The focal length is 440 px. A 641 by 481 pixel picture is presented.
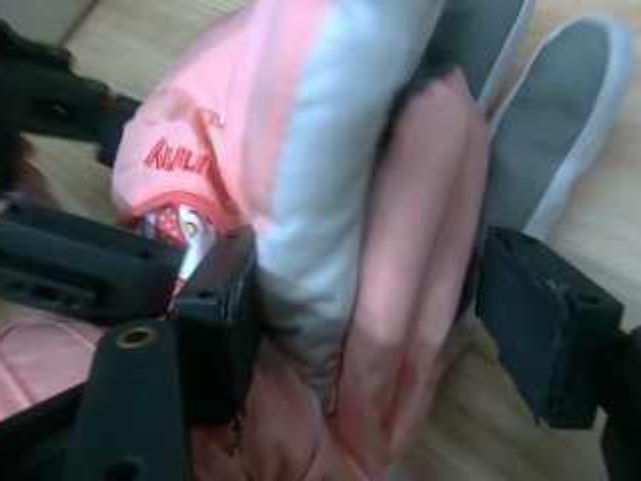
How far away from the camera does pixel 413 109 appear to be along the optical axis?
0.076m

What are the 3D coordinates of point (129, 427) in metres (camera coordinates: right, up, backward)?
(-0.021, -0.021, -0.049)

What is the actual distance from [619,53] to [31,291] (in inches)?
5.65

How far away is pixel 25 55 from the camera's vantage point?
136 millimetres

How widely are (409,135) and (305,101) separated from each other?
21 millimetres

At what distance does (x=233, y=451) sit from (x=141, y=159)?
7.7 cm

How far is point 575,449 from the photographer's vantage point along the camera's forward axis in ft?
0.344

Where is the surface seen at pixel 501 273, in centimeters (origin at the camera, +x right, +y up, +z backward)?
(3.6, -0.7, -8.6)

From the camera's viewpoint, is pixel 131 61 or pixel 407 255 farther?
pixel 131 61

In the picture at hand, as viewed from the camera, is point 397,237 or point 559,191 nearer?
point 397,237

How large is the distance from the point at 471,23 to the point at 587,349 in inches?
3.49

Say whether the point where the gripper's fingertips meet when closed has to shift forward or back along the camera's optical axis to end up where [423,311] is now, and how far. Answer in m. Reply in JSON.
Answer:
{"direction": "back", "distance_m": 0.022}

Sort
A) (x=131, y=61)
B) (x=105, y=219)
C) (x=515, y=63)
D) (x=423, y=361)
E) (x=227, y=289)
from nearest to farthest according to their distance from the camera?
(x=227, y=289), (x=423, y=361), (x=515, y=63), (x=105, y=219), (x=131, y=61)

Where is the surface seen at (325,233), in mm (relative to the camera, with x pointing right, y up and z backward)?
(1, 1, -76)

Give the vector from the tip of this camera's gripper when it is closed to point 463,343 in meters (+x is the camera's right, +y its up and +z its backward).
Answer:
(0.028, -0.022, -0.009)

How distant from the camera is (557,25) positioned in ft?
0.471

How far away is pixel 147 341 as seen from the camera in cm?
6.4

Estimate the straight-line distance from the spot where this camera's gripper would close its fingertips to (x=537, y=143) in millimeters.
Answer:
56

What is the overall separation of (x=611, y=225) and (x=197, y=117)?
0.379 feet

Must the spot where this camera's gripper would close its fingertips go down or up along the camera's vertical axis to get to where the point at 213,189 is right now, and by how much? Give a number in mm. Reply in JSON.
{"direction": "up", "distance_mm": 18}

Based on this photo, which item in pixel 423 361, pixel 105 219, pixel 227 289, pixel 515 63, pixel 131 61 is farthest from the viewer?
pixel 131 61

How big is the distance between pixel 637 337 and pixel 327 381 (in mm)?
54

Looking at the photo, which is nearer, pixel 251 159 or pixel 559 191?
pixel 251 159

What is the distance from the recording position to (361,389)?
0.278 ft

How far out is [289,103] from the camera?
0.224ft

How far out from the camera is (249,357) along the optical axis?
79mm

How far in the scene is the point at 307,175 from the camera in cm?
7.2
